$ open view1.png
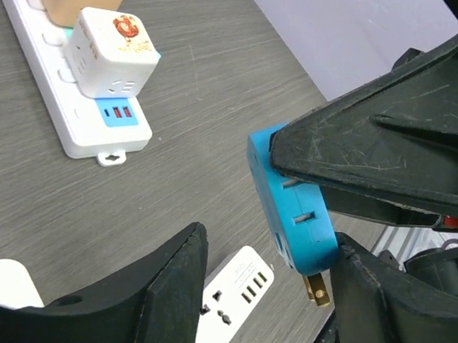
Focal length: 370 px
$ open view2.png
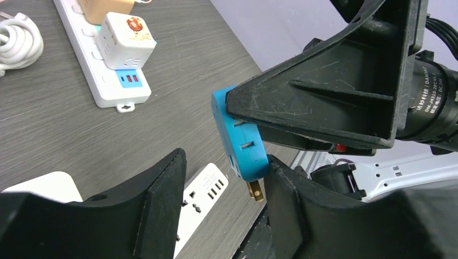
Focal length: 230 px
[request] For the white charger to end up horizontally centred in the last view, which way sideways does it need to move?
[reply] Right.
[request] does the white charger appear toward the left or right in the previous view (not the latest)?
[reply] Left.
